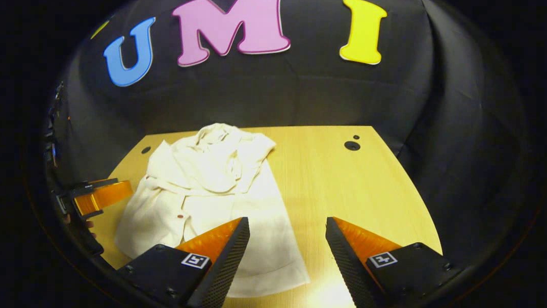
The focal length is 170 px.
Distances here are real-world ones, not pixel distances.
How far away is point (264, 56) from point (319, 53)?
16.4 cm

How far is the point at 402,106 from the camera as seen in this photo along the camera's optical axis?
1.614ft

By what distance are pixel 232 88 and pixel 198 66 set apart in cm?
15.3

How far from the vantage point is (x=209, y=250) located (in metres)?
0.087

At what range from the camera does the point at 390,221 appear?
0.840ft

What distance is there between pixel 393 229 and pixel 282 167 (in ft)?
1.087

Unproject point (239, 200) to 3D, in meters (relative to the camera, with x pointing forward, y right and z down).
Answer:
(0.348, -0.078, 0.117)

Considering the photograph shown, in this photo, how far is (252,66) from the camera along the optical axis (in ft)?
1.406

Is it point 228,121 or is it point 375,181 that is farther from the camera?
point 228,121

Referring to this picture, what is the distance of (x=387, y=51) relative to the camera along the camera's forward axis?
341 millimetres

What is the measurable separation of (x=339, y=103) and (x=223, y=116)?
0.442 meters

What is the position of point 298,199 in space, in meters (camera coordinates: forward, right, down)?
(0.346, 0.055, 0.115)

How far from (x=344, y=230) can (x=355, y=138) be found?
1.611ft

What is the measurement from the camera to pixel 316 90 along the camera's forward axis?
495 millimetres

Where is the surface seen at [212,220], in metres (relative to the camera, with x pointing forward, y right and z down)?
(0.308, -0.132, 0.160)

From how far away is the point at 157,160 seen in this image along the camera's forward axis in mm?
405

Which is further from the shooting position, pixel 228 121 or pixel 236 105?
pixel 228 121

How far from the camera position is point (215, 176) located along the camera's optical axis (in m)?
0.379

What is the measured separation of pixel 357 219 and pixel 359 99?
0.467 m

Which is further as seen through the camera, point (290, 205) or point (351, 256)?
point (290, 205)

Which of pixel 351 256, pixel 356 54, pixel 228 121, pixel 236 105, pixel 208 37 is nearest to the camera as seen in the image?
pixel 351 256

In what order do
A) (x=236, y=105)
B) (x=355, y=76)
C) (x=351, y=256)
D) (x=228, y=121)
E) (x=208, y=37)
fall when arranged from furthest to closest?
(x=228, y=121)
(x=236, y=105)
(x=355, y=76)
(x=208, y=37)
(x=351, y=256)

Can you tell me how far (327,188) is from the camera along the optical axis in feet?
1.186
